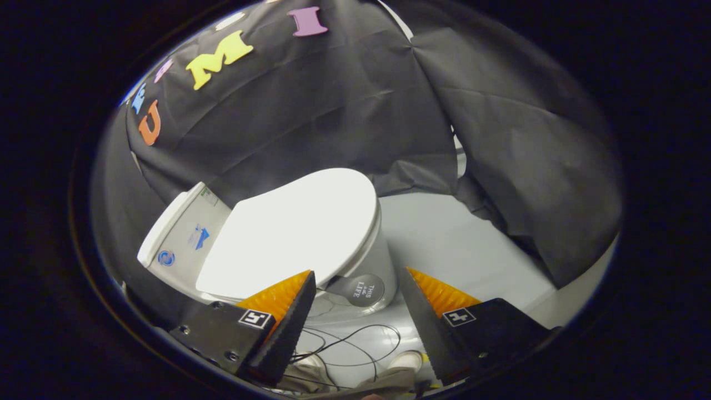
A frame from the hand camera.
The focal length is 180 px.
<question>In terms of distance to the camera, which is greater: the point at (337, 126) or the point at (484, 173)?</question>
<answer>the point at (337, 126)</answer>
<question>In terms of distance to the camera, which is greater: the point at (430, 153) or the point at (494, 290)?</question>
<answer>the point at (430, 153)</answer>
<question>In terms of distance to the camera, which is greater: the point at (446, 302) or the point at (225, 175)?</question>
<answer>the point at (225, 175)</answer>
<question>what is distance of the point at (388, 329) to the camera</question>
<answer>about 39.8 centimetres</answer>
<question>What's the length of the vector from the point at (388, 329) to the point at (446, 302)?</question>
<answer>about 47.6 centimetres</answer>
